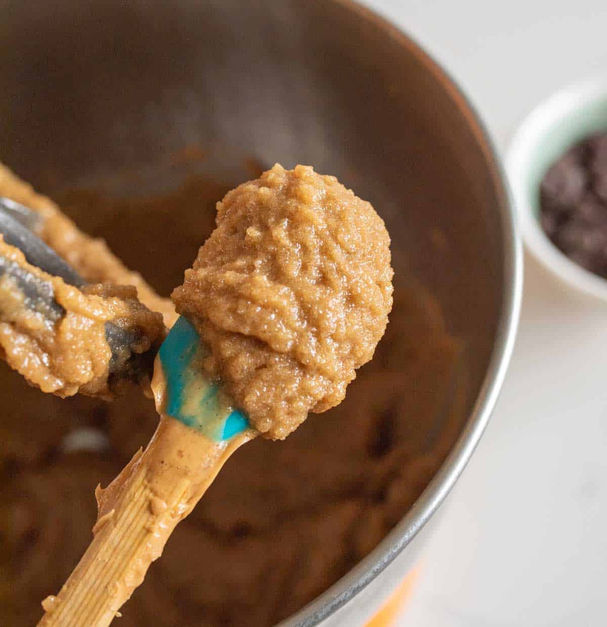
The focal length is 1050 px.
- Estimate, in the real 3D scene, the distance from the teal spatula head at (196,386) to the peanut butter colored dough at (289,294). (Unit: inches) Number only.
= 1.4
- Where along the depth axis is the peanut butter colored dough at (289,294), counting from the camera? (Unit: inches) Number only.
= 10.3
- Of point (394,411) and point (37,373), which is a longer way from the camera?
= point (394,411)
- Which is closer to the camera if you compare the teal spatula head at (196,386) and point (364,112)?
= teal spatula head at (196,386)
